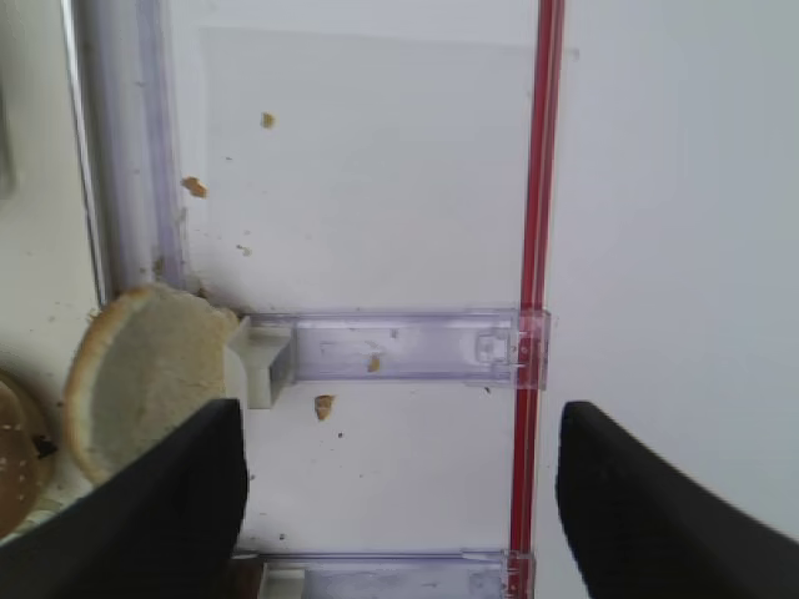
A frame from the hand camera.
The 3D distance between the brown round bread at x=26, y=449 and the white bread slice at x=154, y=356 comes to 8.0 cm.
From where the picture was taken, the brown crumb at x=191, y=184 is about 26.8 cm away.
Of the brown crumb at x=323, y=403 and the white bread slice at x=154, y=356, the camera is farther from the brown crumb.
